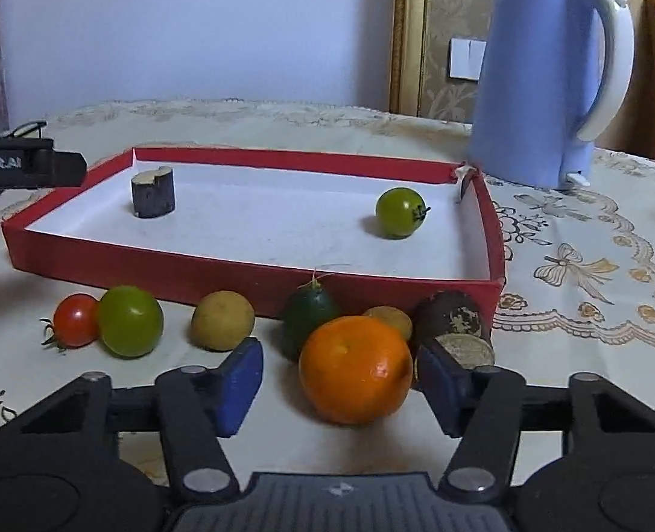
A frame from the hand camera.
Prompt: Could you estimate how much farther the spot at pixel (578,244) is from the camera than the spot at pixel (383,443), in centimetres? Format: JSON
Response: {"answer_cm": 15.1}

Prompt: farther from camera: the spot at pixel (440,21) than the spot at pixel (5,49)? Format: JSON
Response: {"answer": false}

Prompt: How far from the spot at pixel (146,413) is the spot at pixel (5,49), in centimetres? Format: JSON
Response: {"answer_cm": 157.7}

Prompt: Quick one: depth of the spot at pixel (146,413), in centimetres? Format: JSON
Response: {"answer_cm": 8.6}

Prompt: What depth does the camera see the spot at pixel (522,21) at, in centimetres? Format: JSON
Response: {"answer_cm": 37.8}

